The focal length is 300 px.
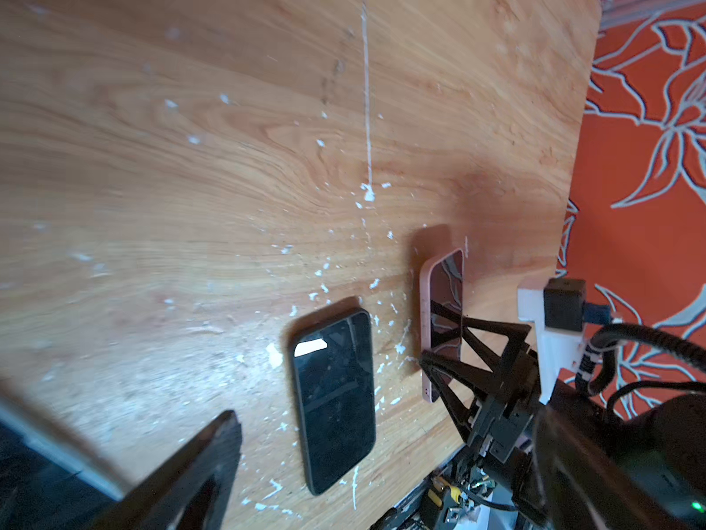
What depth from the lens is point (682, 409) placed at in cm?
16.2

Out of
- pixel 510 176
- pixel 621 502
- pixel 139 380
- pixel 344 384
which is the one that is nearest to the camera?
pixel 621 502

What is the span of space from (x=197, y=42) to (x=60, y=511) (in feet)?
0.747

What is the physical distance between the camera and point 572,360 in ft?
0.733

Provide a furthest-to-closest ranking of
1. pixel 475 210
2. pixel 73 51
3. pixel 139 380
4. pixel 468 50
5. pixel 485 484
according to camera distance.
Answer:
pixel 485 484
pixel 475 210
pixel 468 50
pixel 139 380
pixel 73 51

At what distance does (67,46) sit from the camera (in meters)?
0.138

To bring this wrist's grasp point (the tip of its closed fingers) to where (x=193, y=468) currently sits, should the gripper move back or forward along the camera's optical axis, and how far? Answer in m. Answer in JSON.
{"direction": "back", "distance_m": 0.018}

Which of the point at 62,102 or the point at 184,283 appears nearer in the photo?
the point at 62,102

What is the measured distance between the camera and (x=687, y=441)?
15.4cm

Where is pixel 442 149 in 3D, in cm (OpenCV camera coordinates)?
(9.5, -11.3, 29.7)

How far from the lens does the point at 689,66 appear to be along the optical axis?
18.28 inches

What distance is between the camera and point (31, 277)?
147mm

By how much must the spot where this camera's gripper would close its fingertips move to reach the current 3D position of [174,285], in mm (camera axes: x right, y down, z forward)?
(-109, -38, 85)

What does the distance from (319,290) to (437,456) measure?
32.9 cm

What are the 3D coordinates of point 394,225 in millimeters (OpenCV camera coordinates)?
(41, -35, 278)

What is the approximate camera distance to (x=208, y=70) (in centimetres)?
16.8

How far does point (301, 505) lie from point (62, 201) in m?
0.272

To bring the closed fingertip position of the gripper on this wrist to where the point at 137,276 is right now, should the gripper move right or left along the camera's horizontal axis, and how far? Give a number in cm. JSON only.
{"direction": "left", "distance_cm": 12.1}

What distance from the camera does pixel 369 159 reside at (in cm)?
24.4

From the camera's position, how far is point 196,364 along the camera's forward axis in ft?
0.644

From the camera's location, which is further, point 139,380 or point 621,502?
point 139,380

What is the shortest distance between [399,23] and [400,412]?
359 mm

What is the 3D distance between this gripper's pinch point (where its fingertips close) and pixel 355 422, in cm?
20.7

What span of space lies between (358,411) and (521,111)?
41.2 centimetres

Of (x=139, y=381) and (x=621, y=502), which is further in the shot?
(x=139, y=381)

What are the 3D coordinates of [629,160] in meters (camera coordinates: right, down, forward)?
(0.566, -0.199, 0.543)

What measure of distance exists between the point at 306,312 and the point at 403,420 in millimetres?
198
